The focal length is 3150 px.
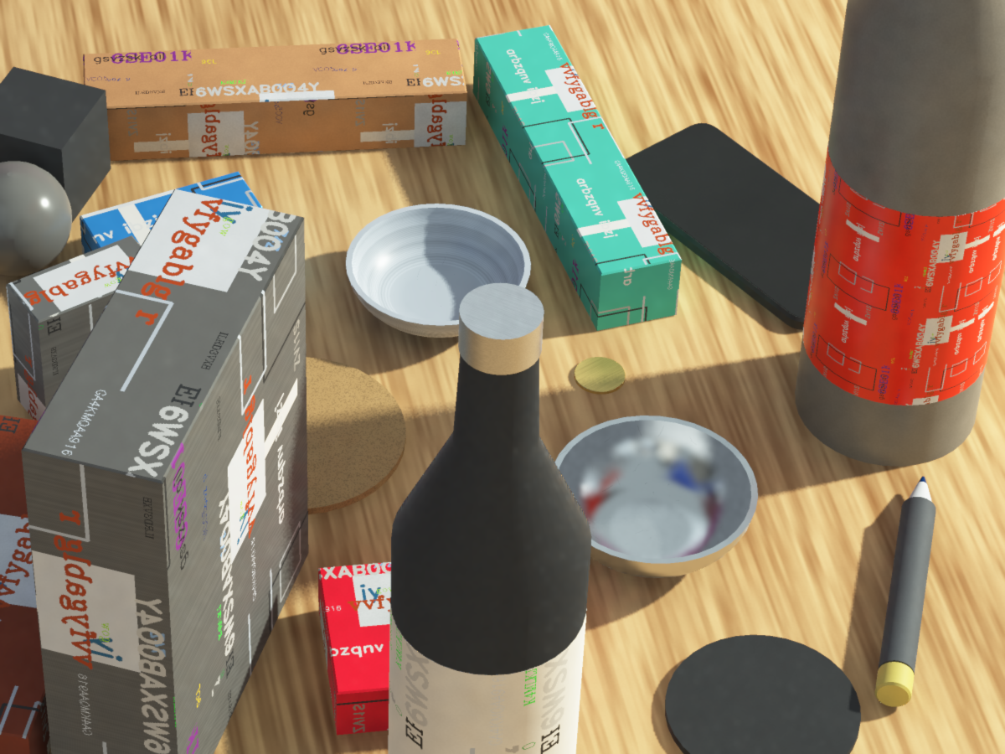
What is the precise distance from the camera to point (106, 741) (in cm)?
130.2

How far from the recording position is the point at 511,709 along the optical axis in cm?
120.6

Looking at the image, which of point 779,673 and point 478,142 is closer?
point 779,673

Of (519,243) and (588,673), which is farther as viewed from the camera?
(519,243)

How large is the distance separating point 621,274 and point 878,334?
0.497 feet

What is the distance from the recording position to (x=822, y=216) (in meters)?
1.438

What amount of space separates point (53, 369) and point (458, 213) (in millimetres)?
236

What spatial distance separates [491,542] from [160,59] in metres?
0.568

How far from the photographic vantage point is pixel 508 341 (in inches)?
43.53

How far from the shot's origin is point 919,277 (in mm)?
1414

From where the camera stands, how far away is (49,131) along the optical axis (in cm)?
157.5

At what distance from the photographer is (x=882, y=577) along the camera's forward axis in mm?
1442

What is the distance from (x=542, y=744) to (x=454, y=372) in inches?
13.31

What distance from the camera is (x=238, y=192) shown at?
158.4cm

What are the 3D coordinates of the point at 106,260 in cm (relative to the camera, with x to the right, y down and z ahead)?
(-18.5, -5.4, 147.0)

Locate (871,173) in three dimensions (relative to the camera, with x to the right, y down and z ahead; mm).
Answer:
(162, -90, 1386)
